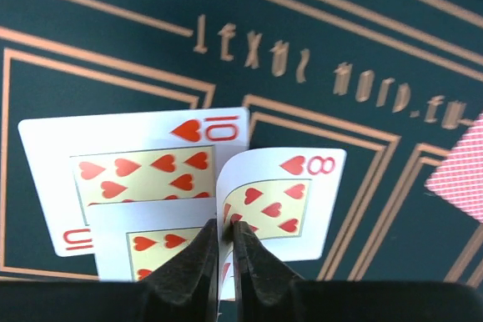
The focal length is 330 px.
[request] Does the red-backed card at (467, 179) lie on the left-hand or right-hand side of the gripper? Use a full sentence.
[reply] With the gripper as reference, the red-backed card at (467, 179) sits to the right.
[request] would 7 cm of forward travel leave the gripper short of the red-backed card at (467, 179)
Return a boolean.
[reply] false
